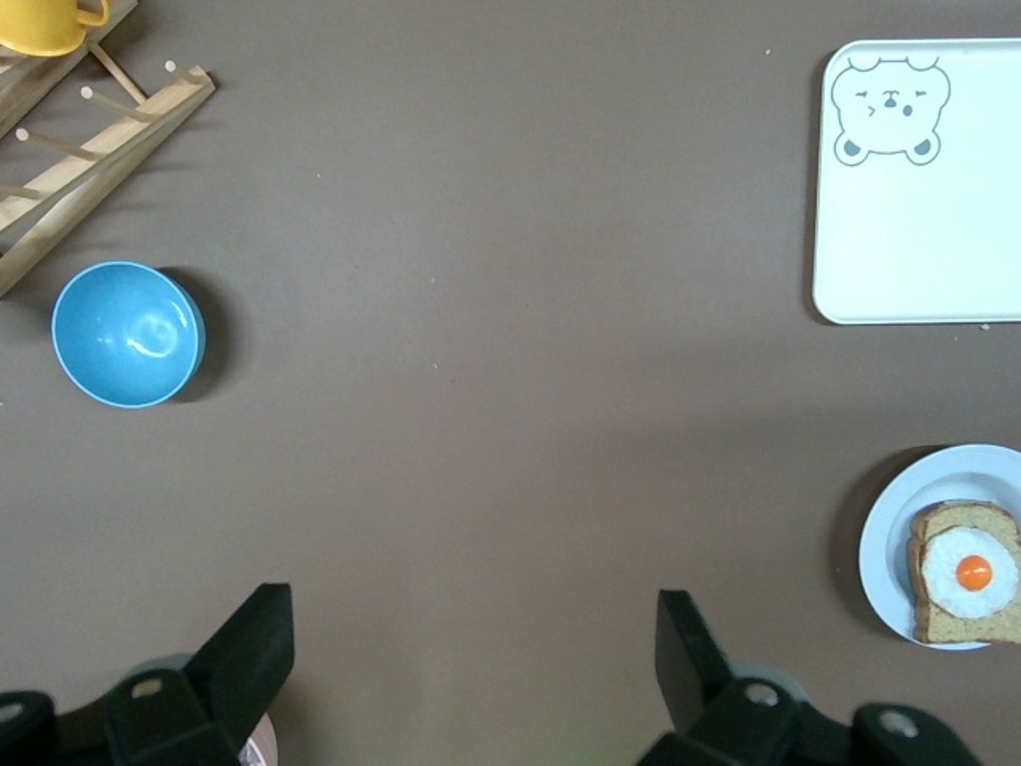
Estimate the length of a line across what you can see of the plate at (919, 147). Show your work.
Physical size ≈ 27.0 cm
Edge pixels: (916, 40), (916, 323)
Size in the image = 323 - 40 = 283 px
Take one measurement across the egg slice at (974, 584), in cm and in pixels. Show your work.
Physical size ≈ 8.9 cm
Edge pixels: (947, 530), (989, 614)
Size in the image = √((989 - 947)² + (614 - 530)²) = 94 px
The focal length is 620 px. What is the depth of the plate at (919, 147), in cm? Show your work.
Depth = focal length · physical size / size in the image = 620 · 27.0 / 283 = 59.2 cm
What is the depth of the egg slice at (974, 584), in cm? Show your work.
Depth = focal length · physical size / size in the image = 620 · 8.9 / 94 = 58.7 cm
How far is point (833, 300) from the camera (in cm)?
61.8
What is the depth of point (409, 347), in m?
0.62
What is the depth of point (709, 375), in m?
0.63
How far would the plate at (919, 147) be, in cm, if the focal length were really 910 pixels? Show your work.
Depth = focal length · physical size / size in the image = 910 · 27.0 / 283 = 86.8 cm
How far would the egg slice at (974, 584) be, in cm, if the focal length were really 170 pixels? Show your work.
Depth = focal length · physical size / size in the image = 170 · 8.9 / 94 = 16.1 cm
